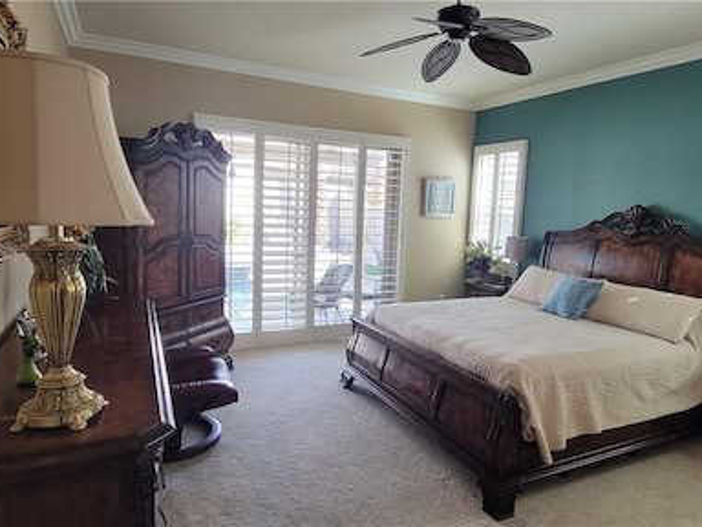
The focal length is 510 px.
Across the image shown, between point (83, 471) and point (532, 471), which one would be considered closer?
point (83, 471)

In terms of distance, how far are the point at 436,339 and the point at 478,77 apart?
9.08ft

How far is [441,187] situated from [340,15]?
8.76 feet

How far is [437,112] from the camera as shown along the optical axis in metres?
5.55

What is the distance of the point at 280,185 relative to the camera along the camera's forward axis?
4.76 m

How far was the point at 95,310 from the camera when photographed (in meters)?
2.67

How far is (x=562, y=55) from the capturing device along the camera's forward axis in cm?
393

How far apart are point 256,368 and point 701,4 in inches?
154

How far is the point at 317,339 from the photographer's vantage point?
5190mm

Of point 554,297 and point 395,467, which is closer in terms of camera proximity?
point 395,467

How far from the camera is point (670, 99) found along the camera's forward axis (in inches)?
150

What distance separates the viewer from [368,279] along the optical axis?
541 cm

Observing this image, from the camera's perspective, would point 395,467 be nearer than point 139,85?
Yes

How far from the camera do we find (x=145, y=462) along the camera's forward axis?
3.70 feet

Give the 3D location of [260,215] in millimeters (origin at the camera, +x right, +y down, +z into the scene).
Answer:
(-814, -440, 4702)

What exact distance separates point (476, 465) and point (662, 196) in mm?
2693

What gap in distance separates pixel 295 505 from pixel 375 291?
126 inches

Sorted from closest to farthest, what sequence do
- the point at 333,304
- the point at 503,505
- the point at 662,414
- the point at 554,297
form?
the point at 503,505 → the point at 662,414 → the point at 554,297 → the point at 333,304

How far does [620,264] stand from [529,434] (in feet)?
7.09

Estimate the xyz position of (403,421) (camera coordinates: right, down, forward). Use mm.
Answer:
(346, 1037, 3365)

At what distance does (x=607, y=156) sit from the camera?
429 centimetres

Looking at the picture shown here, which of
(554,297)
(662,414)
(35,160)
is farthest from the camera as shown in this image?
(554,297)

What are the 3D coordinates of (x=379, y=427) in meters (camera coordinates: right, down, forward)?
(0.19, 1.04, 3.28)
